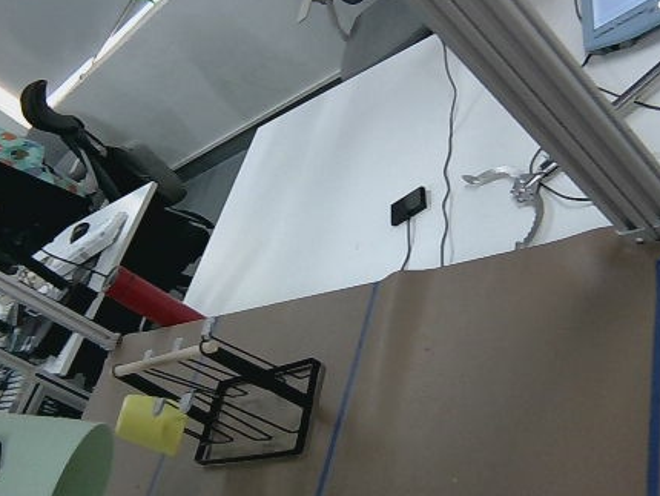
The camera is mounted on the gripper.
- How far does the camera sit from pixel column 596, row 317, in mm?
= 686
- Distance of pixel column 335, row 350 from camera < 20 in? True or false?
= False
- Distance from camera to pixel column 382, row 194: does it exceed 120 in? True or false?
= False
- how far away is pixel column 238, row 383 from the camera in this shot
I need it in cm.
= 108.8
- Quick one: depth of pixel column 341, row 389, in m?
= 0.911
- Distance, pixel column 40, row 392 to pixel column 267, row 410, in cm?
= 126.2
